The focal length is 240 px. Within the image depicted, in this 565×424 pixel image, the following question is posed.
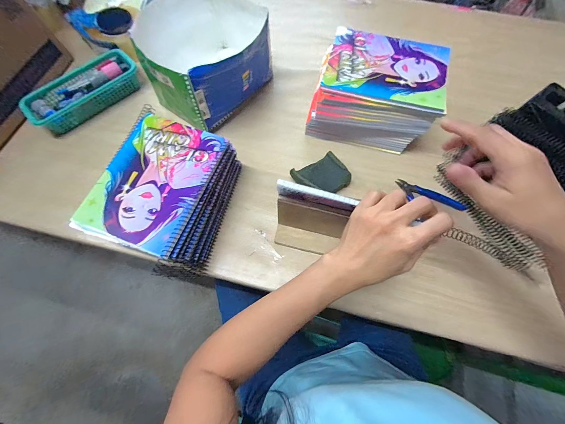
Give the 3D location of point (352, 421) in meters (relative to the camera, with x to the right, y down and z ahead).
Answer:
(0.056, 0.169, 0.194)

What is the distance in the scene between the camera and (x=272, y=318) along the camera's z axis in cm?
28.9

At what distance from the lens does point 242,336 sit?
0.288 m

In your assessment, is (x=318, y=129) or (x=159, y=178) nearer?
(x=159, y=178)

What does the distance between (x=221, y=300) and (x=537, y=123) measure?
76.7cm

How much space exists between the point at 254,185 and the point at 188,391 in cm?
32.1

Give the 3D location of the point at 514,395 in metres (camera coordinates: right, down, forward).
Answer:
(0.776, 0.613, 0.807)

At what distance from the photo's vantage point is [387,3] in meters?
0.646

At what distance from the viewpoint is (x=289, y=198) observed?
1.083ft

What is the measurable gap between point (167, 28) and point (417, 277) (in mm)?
714

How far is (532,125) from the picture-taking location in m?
0.424

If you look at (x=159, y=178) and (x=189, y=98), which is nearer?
(x=159, y=178)

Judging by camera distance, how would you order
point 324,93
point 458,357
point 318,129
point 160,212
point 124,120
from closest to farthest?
point 160,212, point 324,93, point 318,129, point 124,120, point 458,357

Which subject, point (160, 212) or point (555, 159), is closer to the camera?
point (160, 212)

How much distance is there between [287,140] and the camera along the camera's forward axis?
509 mm

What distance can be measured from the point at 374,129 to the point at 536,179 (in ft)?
0.862

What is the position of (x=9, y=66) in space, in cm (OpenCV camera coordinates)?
(-55.5, -29.5, 48.9)

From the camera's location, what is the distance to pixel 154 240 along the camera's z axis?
0.319 metres

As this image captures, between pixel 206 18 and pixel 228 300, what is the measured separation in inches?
26.98

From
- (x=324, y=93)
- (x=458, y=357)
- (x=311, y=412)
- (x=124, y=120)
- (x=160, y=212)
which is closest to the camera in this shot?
(x=311, y=412)

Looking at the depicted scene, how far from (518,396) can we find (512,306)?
727 millimetres

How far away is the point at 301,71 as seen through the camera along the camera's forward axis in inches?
22.50

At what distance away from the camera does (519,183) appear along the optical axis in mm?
219
